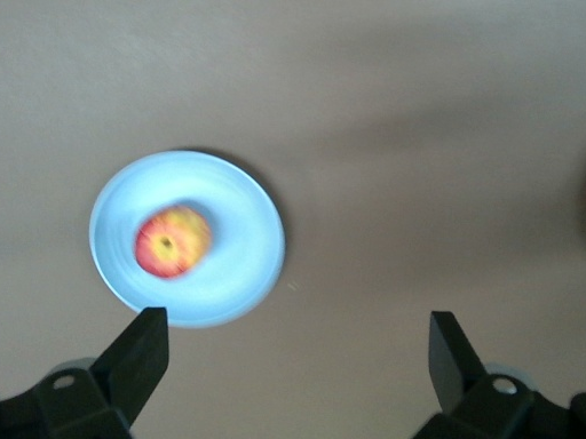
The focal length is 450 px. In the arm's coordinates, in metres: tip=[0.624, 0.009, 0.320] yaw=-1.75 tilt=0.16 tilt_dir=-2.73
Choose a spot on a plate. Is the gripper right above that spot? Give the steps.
Plate: pixel (237, 232)
Spot straight below the gripper: (290, 160)
Gap right in the picture: about -0.061 m
Gap up in the picture: about -0.078 m
Picture right, in the arm's axes = (cos(yaw), sin(yaw)) = (cos(-1.75), sin(-1.75)) = (-0.178, -0.984)
Picture up, in the arm's axes = (-sin(yaw), cos(yaw)) = (0.984, -0.178)
Move = gap right * picture right + gap up * picture up = -0.061 * (-0.178, -0.984) + (-0.078) * (0.984, -0.178) = (-0.066, 0.074) m
New position = tip + move = (0.624, 0.009) + (-0.066, 0.074) = (0.558, 0.083) m
Length of the move = sqrt((-0.066)^2 + 0.074^2) = 0.099 m
Lined up (within 0.02 m)? 0.099 >= 0.02, so no
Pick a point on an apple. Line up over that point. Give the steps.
Apple: pixel (172, 239)
Spot straight below the gripper: (290, 160)
Gap right in the picture: about -0.117 m
Gap up in the picture: about -0.061 m
Picture right, in the arm's axes = (cos(yaw), sin(yaw)) = (cos(-1.75), sin(-1.75)) = (-0.178, -0.984)
Picture up, in the arm's axes = (-sin(yaw), cos(yaw)) = (0.984, -0.178)
Move = gap right * picture right + gap up * picture up = -0.117 * (-0.178, -0.984) + (-0.061) * (0.984, -0.178) = (-0.039, 0.126) m
New position = tip + move = (0.624, 0.009) + (-0.039, 0.126) = (0.585, 0.135) m
Length of the move = sqrt((-0.039)^2 + 0.126^2) = 0.132 m
Lined up before moving (within 0.02 m)? 0.132 >= 0.02, so no
